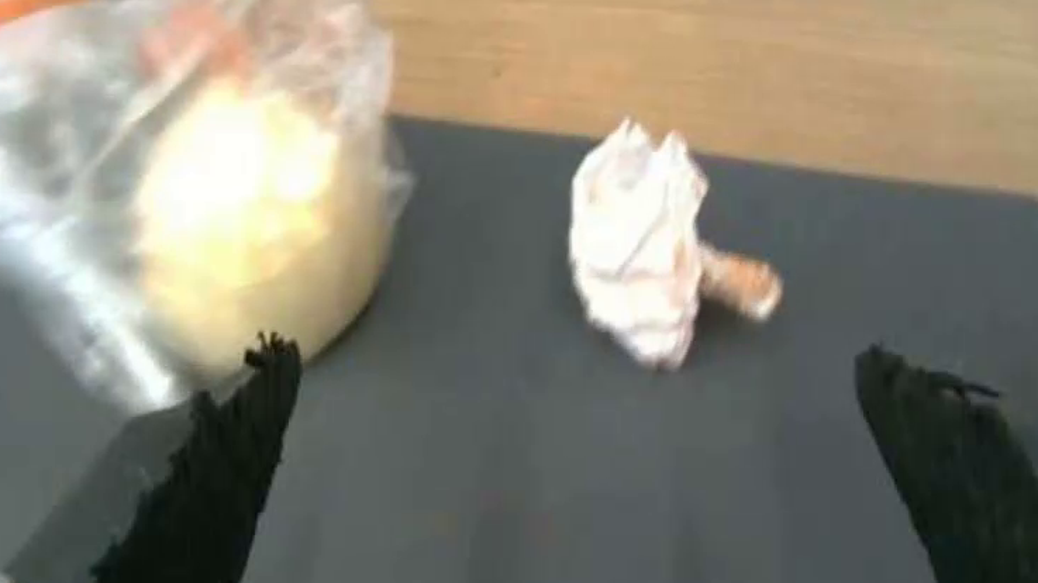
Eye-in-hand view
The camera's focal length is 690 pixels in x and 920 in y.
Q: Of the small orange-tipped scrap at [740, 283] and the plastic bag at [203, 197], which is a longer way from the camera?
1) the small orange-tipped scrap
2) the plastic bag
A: 1)
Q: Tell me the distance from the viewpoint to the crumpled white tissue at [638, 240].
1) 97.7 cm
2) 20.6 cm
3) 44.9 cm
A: 2)
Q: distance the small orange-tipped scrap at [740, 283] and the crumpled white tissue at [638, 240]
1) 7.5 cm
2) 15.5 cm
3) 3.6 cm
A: 3)
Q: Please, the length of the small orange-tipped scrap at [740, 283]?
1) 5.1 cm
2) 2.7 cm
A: 2)
